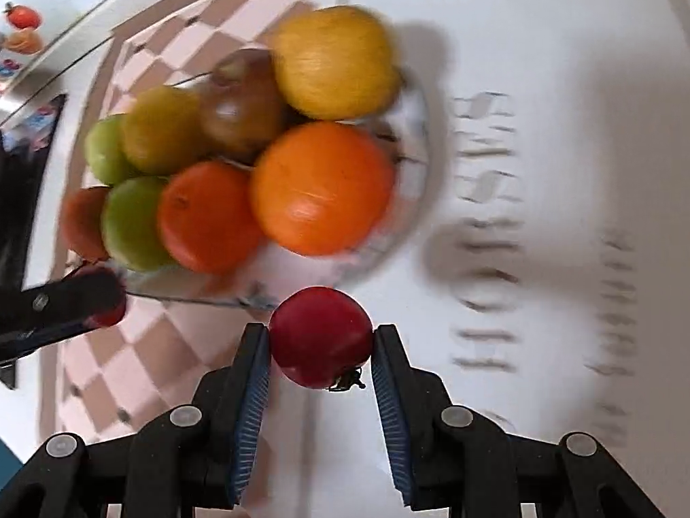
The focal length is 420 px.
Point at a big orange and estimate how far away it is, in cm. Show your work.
Position in the image: (323, 182)
Edge pixels: (284, 247), (356, 128)
Span in pixels = sqrt((356 - 284)^2 + (247 - 128)^2) = 139 px
Physical span: about 6.2 cm
Depth = focal length * physical span / span in pixels = 420 * 6.2 / 139 = 18.7 cm
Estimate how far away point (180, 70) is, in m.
0.351
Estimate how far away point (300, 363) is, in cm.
12.2
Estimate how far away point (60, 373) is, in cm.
34.8
